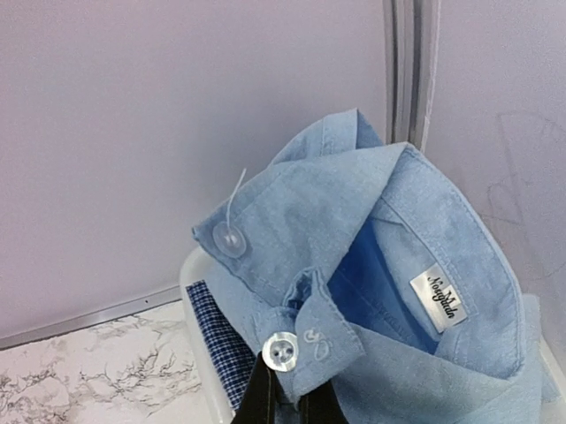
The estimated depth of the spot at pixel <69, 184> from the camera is 24.8 cm.
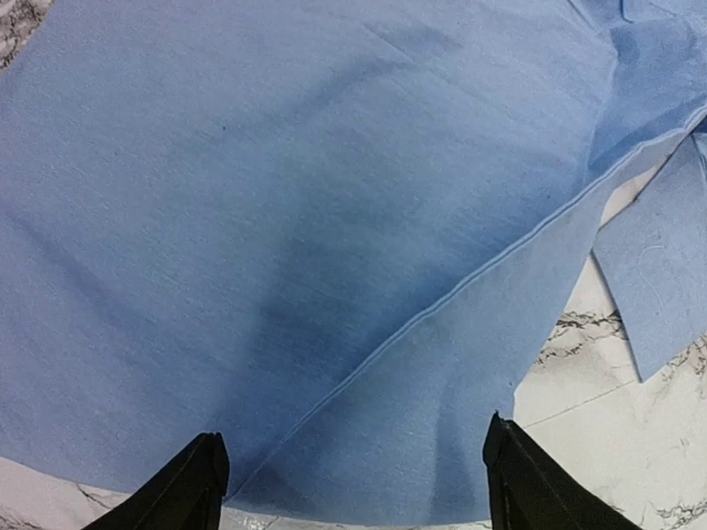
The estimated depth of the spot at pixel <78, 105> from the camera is 16.8 cm.
